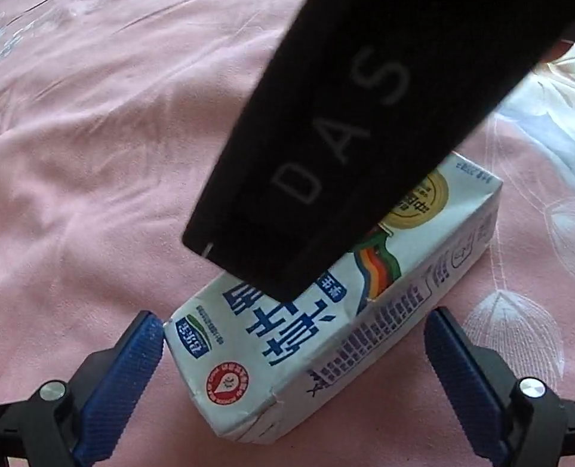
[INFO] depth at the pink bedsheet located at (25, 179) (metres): 0.201
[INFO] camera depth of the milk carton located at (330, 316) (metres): 0.098
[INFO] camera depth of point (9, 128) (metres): 0.230
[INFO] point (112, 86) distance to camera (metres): 0.227
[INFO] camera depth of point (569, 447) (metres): 0.055
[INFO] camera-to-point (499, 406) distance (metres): 0.068
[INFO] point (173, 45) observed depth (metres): 0.242
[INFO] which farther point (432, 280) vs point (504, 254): point (504, 254)
